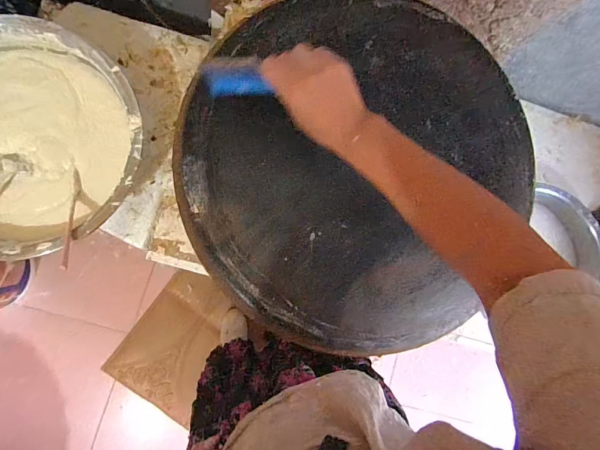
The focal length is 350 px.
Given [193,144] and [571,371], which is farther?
[193,144]

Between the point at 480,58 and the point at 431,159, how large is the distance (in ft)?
0.962

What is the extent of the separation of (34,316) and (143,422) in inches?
21.66

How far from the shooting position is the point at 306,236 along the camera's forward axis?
0.487 m

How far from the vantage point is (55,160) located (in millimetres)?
629

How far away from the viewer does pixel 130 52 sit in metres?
0.732

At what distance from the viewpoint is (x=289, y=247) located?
0.485 m

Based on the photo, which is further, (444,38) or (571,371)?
(444,38)

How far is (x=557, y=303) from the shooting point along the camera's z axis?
27.2cm

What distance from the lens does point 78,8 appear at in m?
0.731

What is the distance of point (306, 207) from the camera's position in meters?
0.485

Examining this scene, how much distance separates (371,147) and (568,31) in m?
0.604

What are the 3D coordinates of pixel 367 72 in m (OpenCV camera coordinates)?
(0.102, -0.232, 0.525)

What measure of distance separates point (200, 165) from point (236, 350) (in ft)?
2.770

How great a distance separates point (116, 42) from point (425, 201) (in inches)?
28.98

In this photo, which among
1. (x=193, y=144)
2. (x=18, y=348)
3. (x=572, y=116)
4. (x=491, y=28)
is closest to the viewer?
(x=193, y=144)

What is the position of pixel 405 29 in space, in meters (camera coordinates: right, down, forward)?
(0.163, -0.303, 0.537)

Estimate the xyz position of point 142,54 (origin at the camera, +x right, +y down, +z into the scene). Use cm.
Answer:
(-34.7, -37.6, 73.7)

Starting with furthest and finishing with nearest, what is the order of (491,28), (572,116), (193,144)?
1. (572,116)
2. (491,28)
3. (193,144)

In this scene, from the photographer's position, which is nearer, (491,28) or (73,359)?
(491,28)

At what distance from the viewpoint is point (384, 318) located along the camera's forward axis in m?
0.506

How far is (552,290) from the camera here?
0.918 ft

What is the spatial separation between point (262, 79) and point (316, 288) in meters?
0.283
